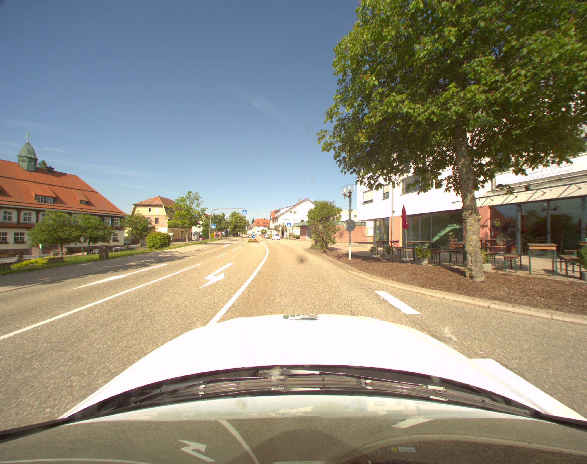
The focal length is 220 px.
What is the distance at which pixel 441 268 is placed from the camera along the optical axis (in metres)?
7.05

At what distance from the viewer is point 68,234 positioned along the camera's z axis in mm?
35808

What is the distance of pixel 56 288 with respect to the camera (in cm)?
615

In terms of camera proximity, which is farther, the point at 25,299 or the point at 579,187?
the point at 579,187

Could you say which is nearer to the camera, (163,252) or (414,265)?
(414,265)

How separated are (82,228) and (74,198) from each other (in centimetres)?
1305

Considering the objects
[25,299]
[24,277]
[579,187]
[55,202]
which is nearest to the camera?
[25,299]

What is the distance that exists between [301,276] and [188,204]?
23.7 m

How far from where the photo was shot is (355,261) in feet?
33.0

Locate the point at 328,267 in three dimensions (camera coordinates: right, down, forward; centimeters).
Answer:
(134, 156, 955)

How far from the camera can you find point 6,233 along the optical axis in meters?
42.3

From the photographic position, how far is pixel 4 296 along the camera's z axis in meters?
5.51

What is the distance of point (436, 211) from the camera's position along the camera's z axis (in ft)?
46.5

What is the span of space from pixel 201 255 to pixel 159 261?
285cm

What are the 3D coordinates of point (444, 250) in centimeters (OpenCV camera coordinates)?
(550, 72, 822)

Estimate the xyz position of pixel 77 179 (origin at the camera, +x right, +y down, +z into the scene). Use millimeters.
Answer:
(-50116, -11571, 49979)

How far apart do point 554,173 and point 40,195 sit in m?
65.9

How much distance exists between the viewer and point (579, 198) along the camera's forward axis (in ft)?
27.3

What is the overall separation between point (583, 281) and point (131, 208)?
3131 inches

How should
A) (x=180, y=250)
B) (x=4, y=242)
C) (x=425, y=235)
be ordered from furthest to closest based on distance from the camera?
1. (x=4, y=242)
2. (x=425, y=235)
3. (x=180, y=250)

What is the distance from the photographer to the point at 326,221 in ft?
50.2

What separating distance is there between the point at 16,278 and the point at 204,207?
2099 cm

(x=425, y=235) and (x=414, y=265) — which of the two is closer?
(x=414, y=265)
